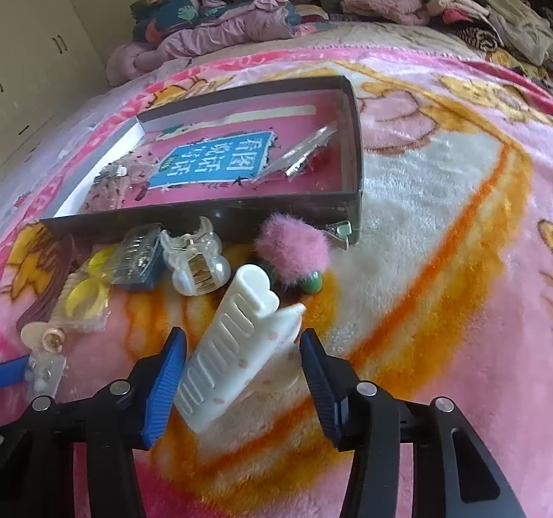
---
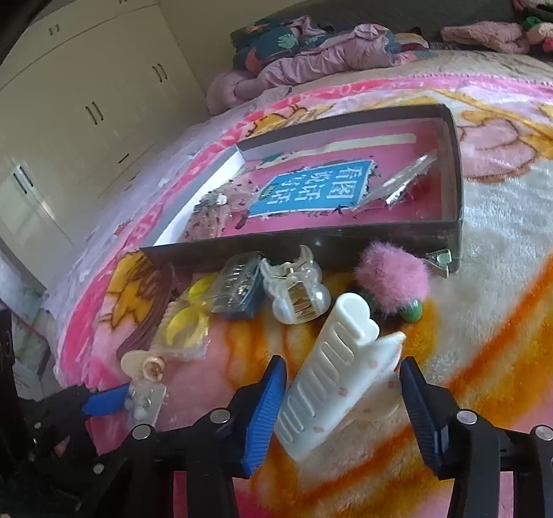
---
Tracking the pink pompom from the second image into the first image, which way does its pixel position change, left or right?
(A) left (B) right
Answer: (A)
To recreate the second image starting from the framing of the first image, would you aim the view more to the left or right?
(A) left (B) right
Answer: (A)
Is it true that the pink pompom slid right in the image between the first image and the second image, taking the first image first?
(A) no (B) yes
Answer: (B)
